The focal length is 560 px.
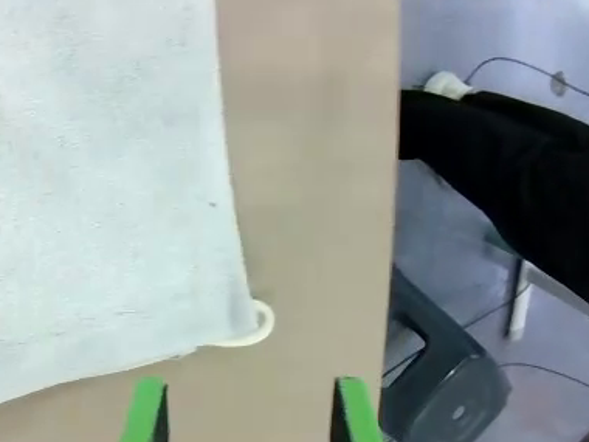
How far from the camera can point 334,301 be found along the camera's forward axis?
0.856 ft

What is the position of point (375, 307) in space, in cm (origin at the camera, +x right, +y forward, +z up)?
(4.1, 27.5, -4.3)

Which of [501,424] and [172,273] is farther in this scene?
[501,424]

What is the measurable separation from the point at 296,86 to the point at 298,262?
0.076 metres

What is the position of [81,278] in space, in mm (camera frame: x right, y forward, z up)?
(-80, 201, -21)

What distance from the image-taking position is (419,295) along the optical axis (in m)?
1.277

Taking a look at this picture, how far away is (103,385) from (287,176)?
11.7 centimetres

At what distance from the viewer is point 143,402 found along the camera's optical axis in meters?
0.129

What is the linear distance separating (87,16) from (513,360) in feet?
6.848

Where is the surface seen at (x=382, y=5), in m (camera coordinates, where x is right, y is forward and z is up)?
(0.038, 0.225, 0.091)

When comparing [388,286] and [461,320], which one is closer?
[388,286]

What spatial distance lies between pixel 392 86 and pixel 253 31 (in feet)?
0.227

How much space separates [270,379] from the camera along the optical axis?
10.18 inches

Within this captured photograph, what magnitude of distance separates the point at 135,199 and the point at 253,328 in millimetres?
81

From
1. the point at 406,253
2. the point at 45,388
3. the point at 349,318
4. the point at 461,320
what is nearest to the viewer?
the point at 45,388

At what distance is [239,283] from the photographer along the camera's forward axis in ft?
0.767

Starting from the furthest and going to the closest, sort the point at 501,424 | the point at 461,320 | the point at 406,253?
1. the point at 501,424
2. the point at 461,320
3. the point at 406,253

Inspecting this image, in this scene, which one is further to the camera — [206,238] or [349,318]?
[349,318]

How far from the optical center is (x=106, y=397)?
0.220 meters

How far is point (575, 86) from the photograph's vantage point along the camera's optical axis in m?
1.635

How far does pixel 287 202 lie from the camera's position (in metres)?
0.233

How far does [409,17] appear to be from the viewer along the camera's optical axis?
127.5cm

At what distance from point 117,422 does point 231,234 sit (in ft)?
0.320
